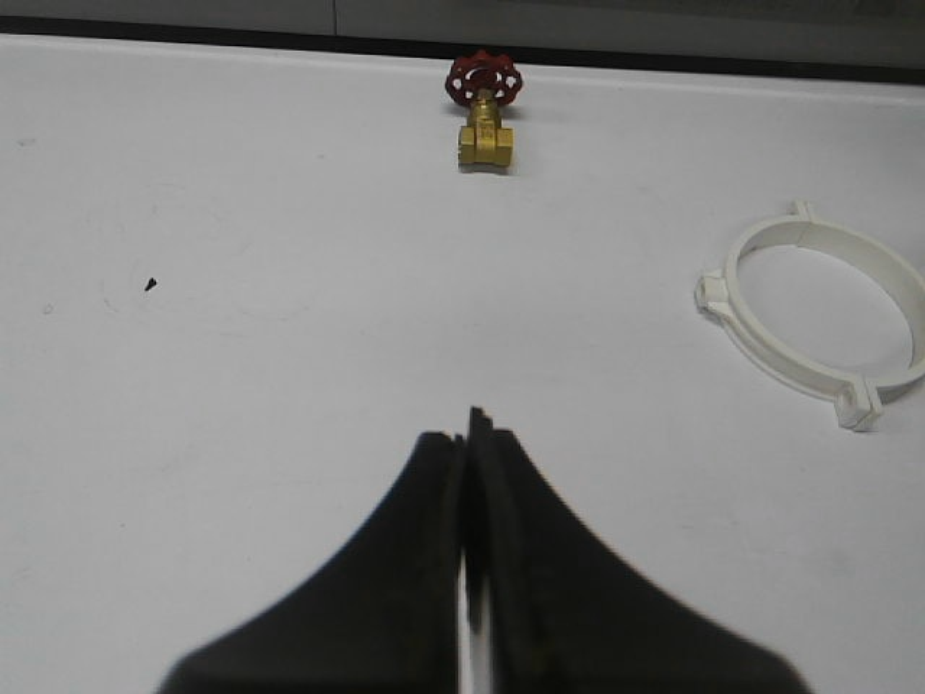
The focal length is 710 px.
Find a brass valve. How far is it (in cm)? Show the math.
Pixel: (483, 83)
Opposite edges: (472, 162), (488, 53)
Size in pixels = sqrt((488 - 472)**2 + (162 - 53)**2) = 110 px
Physical size ~ 7.4 cm
Depth = focal length * physical size / size in pixels = 710 * 7.4 / 110 = 47.8 cm
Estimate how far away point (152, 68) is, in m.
0.507
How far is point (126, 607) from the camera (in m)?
0.294
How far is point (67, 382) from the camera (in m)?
0.354
